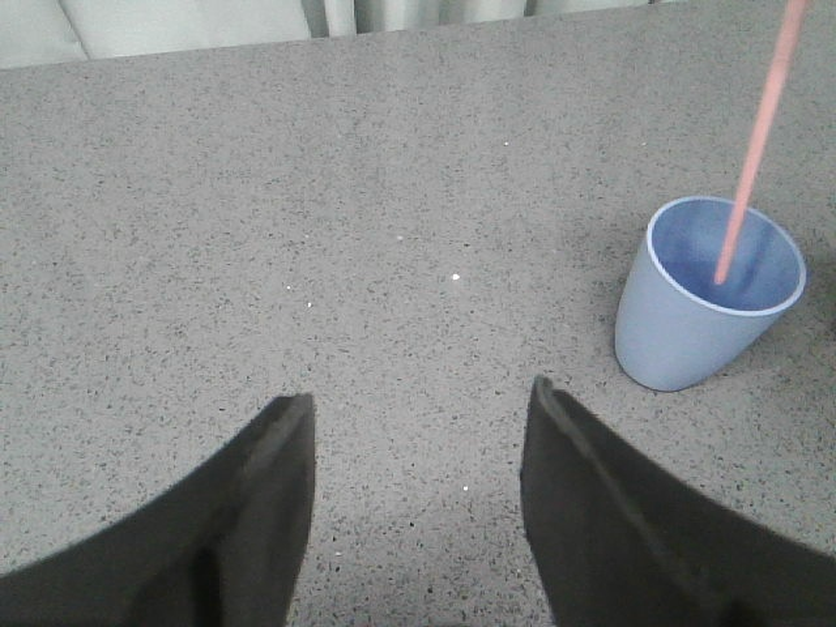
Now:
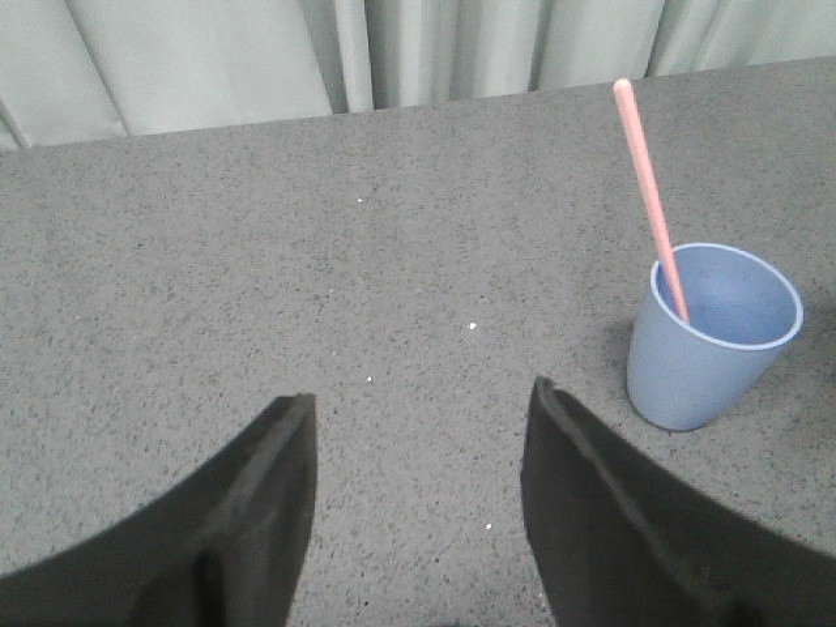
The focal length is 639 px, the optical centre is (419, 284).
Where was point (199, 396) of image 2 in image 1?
[165, 349]
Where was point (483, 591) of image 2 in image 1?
[458, 556]
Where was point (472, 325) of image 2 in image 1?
[455, 276]
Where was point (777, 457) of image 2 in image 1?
[765, 420]
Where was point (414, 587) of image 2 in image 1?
[388, 552]
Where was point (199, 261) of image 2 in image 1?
[164, 202]
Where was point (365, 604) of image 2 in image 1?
[336, 569]
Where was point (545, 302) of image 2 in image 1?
[533, 252]
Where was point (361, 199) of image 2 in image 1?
[340, 135]
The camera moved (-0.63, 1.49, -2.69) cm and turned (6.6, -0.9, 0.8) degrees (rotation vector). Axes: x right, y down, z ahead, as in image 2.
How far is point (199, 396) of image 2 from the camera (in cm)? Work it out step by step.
Match in image 1: (165, 349)
Lens distortion: small
With the camera's turn undone = (165, 349) rotated by (-6.6, 0.9, -0.8) degrees = (173, 428)
Disparity in y = 428 - 396 = 32 px
Pixels from centre = 428 - 284 = 144 px
Depth = (focal length · move down - pixels from centre · move ahead) / disparity = (639 · 1.49 - 144 · (-2.69)) / 32 = (952.11 - (-387.36)) / 32 = 1339.47 / 32 = 41.9 cm
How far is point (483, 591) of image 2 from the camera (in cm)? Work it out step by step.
Match in image 1: (458, 556)
Lens distortion: small
With the camera's turn undone = (458, 556) rotated by (-6.6, 0.9, -0.8) degrees = (475, 648)
Disparity in y = 648 - 591 = 57 px
Pixels from centre = 648 - 284 = 364 px
Depth = (focal length · move down - pixels from centre · move ahead) / disparity = (639 · 1.49 - 364 · (-2.69)) / 57 = (952.11 - (-979.16)) / 57 = 1931.27 / 57 = 33.9 cm
